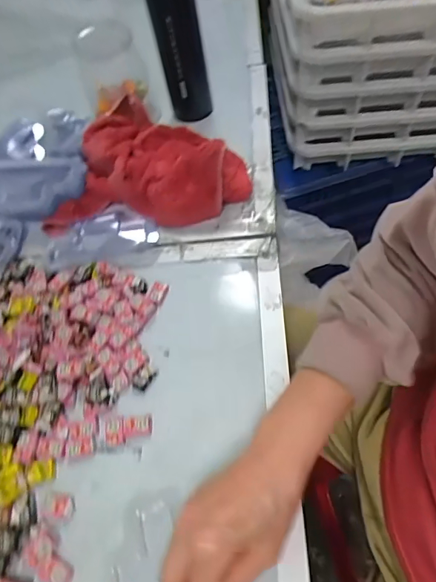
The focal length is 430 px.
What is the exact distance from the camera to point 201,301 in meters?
0.47

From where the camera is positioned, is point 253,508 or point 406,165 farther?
point 406,165

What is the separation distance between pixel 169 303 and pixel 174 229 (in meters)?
0.10

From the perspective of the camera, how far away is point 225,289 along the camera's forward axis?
479 mm

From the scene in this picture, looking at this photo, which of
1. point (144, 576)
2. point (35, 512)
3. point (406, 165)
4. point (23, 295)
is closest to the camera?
point (144, 576)

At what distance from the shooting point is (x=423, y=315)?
12.77 inches

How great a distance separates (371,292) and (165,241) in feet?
0.90

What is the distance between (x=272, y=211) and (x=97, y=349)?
0.847 ft

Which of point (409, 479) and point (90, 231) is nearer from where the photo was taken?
point (409, 479)

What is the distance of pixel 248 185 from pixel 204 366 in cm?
24.0

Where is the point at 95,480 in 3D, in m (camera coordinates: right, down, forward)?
(-0.112, 0.172, 0.392)

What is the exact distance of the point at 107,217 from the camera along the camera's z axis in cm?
54.5

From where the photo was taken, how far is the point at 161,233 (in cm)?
52.6

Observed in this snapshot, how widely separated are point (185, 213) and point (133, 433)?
0.856 feet

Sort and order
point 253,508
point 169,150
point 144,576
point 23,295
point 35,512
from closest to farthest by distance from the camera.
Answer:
point 253,508 < point 144,576 < point 35,512 < point 23,295 < point 169,150

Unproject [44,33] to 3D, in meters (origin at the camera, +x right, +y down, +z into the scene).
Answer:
(-0.330, -0.491, 0.822)

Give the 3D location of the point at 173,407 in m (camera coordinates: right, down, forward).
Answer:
(-0.043, 0.112, 0.413)

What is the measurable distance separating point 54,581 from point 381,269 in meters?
0.36

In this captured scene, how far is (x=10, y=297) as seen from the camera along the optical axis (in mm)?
487

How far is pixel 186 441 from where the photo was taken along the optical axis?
393mm

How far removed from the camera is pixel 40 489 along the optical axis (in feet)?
1.28

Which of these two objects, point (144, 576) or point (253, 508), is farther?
point (144, 576)

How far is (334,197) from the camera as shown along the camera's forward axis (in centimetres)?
90.9
